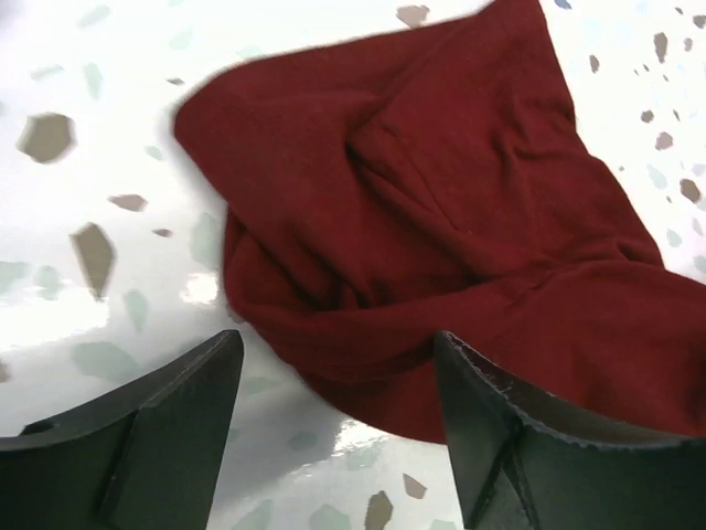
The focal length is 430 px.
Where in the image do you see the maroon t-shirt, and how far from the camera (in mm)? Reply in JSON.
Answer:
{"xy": [441, 221], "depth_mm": 184}

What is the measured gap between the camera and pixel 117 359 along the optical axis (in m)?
0.147

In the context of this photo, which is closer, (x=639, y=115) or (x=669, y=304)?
(x=669, y=304)

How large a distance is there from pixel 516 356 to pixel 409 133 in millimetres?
109

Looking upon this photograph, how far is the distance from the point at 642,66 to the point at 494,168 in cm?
16.6

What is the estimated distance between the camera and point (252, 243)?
163 mm

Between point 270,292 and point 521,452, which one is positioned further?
point 270,292

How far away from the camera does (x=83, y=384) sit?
5.58 inches

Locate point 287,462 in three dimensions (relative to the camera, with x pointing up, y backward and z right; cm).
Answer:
(-7.4, -16.3, -2.8)

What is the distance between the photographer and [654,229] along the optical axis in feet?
0.868

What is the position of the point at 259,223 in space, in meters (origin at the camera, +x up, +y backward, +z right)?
(0.017, -0.161, -0.038)

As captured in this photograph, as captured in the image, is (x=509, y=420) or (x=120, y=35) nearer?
(x=509, y=420)

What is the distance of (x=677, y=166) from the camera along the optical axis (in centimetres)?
28.2

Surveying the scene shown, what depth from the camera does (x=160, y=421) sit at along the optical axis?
3.31 inches

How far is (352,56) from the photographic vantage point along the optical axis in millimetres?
192

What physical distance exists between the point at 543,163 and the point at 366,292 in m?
0.121

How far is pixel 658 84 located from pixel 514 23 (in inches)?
5.52

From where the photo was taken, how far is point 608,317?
21.0 centimetres
